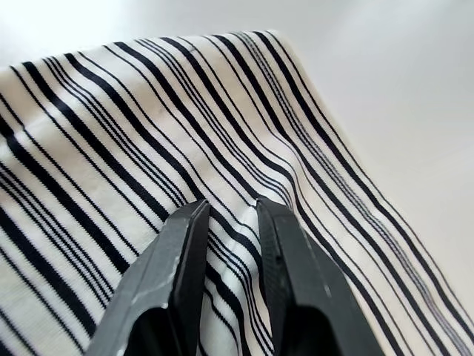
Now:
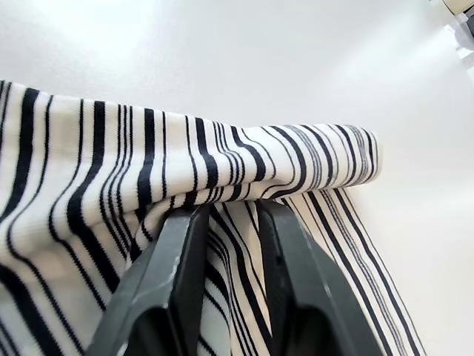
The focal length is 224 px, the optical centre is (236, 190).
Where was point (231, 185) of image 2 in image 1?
moved
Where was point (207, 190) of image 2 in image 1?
moved
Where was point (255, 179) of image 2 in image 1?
moved
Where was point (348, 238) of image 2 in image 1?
[337, 202]
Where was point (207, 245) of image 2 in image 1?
on the gripper
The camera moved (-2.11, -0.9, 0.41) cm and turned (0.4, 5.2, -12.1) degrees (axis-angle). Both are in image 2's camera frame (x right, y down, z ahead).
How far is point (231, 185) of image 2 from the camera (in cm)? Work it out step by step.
In image 1: it moved, so can't triangulate
Estimated depth ≈ 8.8 cm
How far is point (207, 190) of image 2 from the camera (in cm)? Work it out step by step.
In image 1: it moved, so can't triangulate
Estimated depth ≈ 8.3 cm
